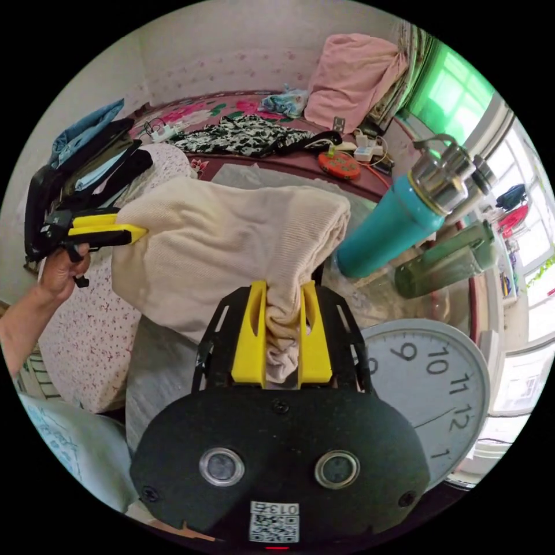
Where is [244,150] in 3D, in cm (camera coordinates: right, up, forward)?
(-14.0, 52.6, 52.0)

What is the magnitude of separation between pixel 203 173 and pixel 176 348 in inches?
24.12

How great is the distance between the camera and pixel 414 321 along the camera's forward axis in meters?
0.17

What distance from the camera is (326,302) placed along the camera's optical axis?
0.09 meters

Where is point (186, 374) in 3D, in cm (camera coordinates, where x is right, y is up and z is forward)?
(-15.4, -15.6, 21.5)

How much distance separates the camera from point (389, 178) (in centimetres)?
55.0

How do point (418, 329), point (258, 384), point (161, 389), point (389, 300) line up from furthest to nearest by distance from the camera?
point (389, 300)
point (161, 389)
point (418, 329)
point (258, 384)

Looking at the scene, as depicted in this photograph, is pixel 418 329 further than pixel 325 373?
Yes

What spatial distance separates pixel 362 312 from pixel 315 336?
250 mm

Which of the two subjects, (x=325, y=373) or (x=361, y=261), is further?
(x=361, y=261)

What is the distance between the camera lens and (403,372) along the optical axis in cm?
15.9

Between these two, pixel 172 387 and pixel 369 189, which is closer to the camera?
pixel 172 387

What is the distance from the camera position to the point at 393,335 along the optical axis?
183 millimetres

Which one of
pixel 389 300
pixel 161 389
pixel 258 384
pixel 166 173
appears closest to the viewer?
pixel 258 384

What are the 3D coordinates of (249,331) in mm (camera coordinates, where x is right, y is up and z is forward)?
(-15, -25, 77)

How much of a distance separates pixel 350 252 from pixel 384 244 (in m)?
0.07

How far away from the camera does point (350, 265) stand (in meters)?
0.26

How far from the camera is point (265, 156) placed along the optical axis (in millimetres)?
530

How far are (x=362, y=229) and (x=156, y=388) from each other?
0.43 m

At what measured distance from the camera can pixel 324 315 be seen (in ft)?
0.28

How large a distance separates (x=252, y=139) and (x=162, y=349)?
786 mm

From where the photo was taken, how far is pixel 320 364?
0.06m

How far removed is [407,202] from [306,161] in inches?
22.74
